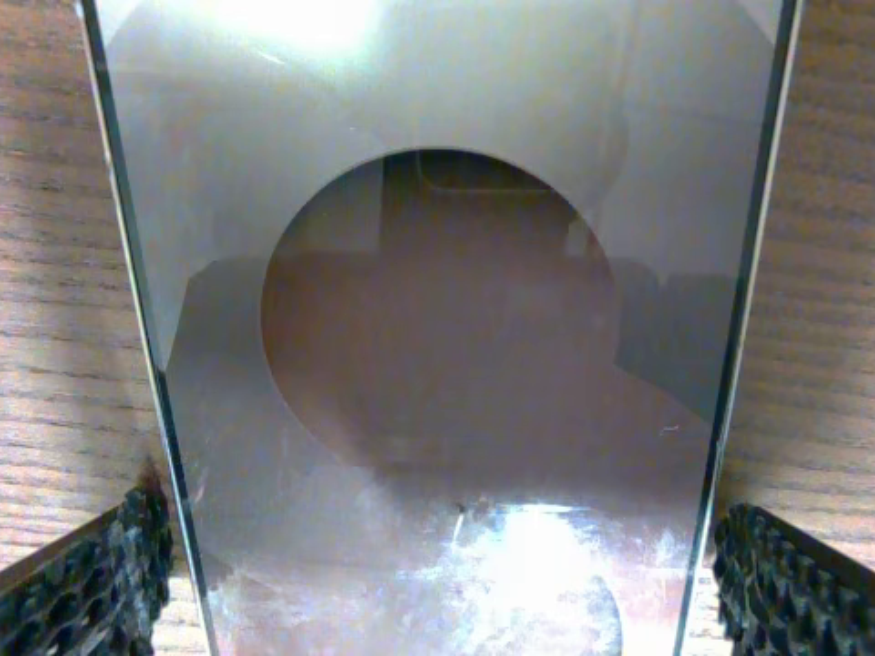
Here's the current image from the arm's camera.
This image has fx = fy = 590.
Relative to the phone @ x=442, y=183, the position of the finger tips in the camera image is lower.
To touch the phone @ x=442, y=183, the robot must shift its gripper 0.001 m to the left, 0.055 m up and 0.007 m forward.
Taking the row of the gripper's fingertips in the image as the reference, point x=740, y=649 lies below it.
